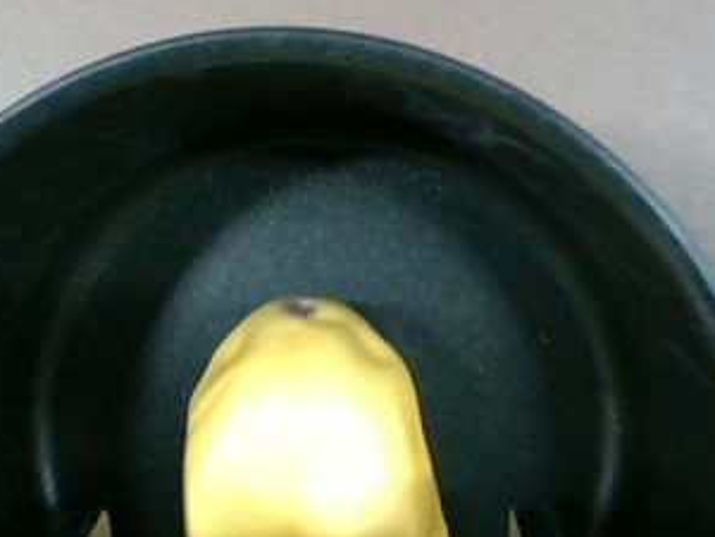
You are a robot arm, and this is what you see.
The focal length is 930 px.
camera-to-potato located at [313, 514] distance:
6.9 in.
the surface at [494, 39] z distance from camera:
9.2 in.
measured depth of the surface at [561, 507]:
9.3 in.
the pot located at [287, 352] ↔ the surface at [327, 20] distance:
3.8 in.
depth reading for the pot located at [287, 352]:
7.4 in.
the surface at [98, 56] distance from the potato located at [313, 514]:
5.4 in.
